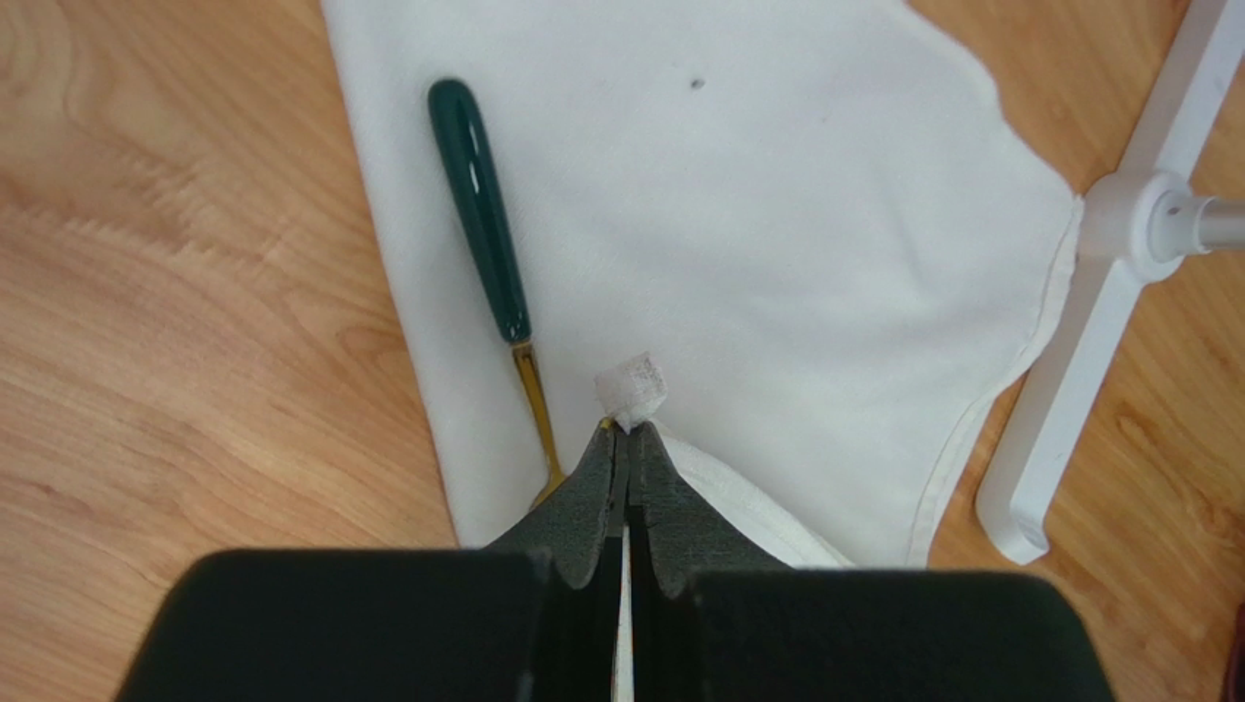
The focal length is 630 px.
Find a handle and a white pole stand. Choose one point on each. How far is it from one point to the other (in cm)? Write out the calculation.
Handle: at (452, 103), depth ~ 19.4 cm
White pole stand: at (1152, 225), depth ~ 31.1 cm
Gap across the image ~ 31.5 cm
Depth gap = 31.1 - 19.4 = 11.7 cm
Straight-line distance = sqrt(gap across the image**2 + depth gap**2) = sqrt(31.5**2 + 11.7**2) = 33.6 cm
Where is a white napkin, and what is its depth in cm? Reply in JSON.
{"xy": [792, 218], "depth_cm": 25.8}
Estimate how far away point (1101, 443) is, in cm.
36.6
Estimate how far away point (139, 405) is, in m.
0.181
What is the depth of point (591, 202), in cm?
22.4
